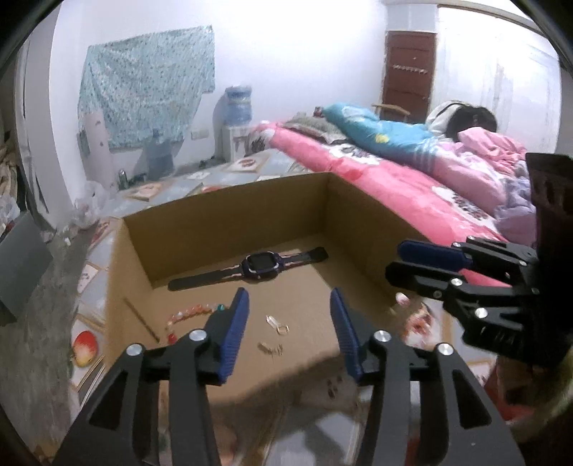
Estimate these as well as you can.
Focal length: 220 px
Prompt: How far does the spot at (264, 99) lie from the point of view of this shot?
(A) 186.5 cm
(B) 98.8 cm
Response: (A) 186.5 cm

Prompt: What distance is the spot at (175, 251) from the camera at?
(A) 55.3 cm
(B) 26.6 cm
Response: (B) 26.6 cm

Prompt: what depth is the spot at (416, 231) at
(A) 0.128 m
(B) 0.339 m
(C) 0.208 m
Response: (C) 0.208 m

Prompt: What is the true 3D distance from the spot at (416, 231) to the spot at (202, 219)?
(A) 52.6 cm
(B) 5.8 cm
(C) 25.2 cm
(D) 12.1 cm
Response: (C) 25.2 cm

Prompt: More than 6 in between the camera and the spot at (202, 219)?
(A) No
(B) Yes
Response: (B) Yes

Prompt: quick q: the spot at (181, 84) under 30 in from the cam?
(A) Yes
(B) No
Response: (B) No

